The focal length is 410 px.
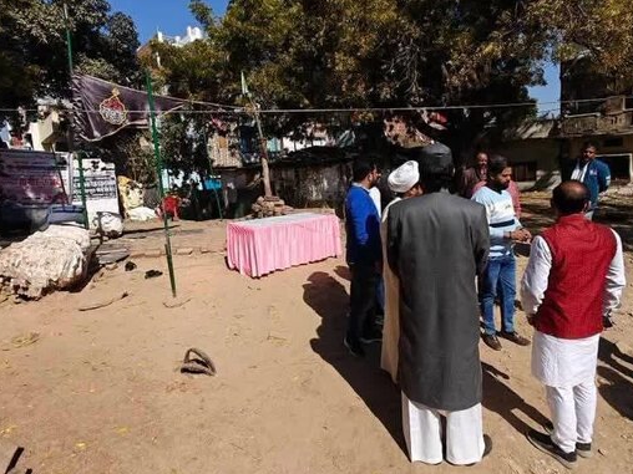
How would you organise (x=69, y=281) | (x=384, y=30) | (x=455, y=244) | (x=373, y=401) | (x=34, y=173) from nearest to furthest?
(x=455, y=244)
(x=373, y=401)
(x=69, y=281)
(x=384, y=30)
(x=34, y=173)

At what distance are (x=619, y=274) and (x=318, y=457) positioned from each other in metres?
2.26

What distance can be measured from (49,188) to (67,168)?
0.71m

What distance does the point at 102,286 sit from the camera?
6523 mm

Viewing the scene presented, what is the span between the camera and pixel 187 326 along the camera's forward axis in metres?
5.03

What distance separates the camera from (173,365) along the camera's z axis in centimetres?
414

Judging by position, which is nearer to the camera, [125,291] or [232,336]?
[232,336]

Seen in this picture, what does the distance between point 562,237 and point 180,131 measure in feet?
57.9

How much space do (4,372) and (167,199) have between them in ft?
37.7

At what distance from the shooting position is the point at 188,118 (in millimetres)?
16704

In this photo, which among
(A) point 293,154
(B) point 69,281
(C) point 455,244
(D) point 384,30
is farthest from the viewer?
(A) point 293,154

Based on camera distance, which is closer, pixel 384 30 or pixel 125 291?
pixel 125 291

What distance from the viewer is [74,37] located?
13369 mm

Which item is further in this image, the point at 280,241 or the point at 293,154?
the point at 293,154

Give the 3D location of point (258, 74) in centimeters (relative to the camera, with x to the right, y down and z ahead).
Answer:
(-159, -448, 1092)

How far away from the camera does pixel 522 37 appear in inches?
309

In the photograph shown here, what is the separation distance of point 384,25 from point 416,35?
2.78 feet

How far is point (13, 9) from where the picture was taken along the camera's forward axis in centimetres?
932

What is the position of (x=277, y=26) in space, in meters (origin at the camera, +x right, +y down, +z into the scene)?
(-1.02, -5.48, 10.29)

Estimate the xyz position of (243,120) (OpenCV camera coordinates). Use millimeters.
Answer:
(-2613, -4220, 14397)

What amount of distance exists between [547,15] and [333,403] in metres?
7.77

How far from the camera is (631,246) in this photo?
7.79 metres

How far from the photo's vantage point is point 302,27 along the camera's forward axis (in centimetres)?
1042
